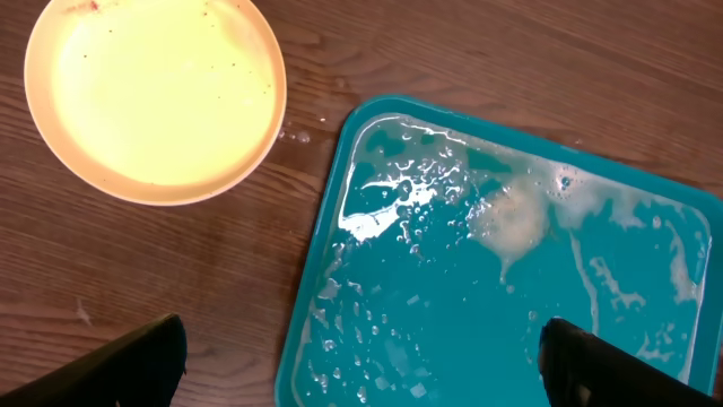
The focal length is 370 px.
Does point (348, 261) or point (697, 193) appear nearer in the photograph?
point (348, 261)

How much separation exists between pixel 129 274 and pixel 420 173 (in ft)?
0.85

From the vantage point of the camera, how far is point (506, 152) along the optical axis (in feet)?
1.13

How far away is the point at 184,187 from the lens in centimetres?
29.4

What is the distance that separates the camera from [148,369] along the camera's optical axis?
0.261 feet

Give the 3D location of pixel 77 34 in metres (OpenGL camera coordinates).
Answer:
(-0.220, 0.131, -0.279)

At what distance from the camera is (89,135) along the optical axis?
0.28 m

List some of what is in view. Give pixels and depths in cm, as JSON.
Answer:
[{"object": "pale yellow plate", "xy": [155, 96], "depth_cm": 29.4}]

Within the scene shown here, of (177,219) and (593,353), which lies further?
(177,219)

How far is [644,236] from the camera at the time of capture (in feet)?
1.20

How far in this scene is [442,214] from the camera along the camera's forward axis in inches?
13.16

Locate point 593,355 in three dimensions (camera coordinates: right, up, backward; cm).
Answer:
(4.7, -3.1, -7.5)

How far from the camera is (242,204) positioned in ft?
1.02

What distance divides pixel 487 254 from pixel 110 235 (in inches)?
12.74

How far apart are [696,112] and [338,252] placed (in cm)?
40.4

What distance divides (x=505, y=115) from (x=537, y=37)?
0.286 ft

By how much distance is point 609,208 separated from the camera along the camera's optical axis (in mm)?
360

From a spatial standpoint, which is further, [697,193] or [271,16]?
[697,193]
